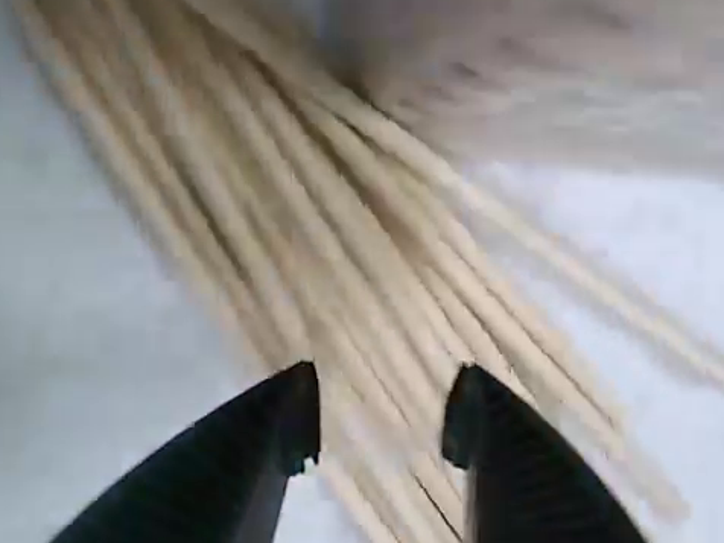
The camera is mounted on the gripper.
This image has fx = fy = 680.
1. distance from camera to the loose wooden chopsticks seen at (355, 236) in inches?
About 6.1 in.
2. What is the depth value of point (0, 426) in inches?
About 5.9 in.
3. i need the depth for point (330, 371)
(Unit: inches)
About 6.2 in.
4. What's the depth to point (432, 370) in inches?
About 6.3 in.
